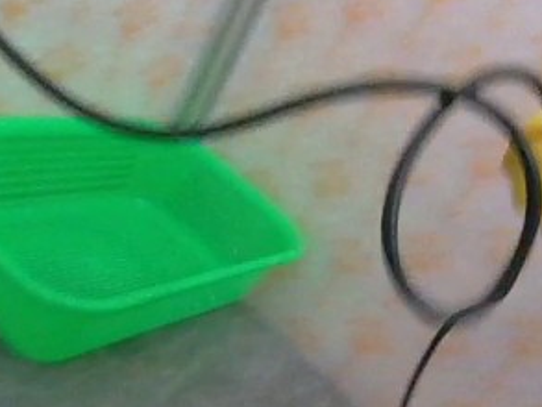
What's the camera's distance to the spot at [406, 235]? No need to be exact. Maybe 79 centimeters.
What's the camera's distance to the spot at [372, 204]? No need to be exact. Maybe 81 centimeters.
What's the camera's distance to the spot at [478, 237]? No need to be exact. Maybe 75 centimeters.
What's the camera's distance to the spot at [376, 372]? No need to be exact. Maybe 83 centimeters.
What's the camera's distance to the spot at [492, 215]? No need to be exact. Maybe 74 centimeters.
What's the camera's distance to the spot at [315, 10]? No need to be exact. Maybe 83 centimeters.
